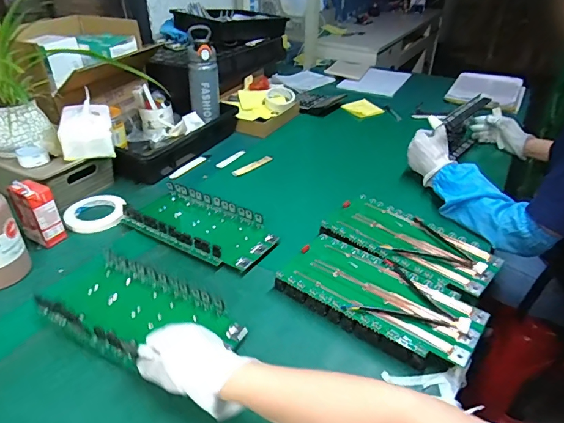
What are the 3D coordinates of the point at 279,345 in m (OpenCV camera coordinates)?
(-0.004, 0.179, 0.553)

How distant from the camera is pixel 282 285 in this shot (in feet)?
2.088

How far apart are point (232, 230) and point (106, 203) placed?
27.8 cm

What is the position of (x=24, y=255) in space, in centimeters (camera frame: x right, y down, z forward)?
(-42.9, 7.4, 68.8)

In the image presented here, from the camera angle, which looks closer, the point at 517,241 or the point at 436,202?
the point at 517,241

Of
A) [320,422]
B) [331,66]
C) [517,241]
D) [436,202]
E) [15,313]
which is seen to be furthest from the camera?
[331,66]

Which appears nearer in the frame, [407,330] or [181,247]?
[407,330]

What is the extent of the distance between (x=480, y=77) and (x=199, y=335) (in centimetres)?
136.5

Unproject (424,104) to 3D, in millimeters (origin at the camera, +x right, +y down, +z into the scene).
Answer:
(459, -345, 1327)

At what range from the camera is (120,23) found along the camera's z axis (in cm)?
112.2

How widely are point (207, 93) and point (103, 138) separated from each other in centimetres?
32.3

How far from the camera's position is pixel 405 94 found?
1354 mm

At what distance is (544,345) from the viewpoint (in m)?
0.952

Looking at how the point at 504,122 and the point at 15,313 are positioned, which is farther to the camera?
the point at 504,122

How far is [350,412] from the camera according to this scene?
37.4cm

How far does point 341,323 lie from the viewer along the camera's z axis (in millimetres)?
596

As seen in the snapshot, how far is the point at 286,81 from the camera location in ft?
4.879

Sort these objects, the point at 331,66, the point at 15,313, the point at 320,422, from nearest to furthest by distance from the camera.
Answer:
the point at 320,422
the point at 15,313
the point at 331,66

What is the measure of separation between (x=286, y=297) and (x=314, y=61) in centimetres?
125.4

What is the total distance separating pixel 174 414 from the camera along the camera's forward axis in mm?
476

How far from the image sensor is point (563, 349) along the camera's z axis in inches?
36.77

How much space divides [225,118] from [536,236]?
75.7 cm

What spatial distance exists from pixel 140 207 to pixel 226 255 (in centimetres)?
25.1
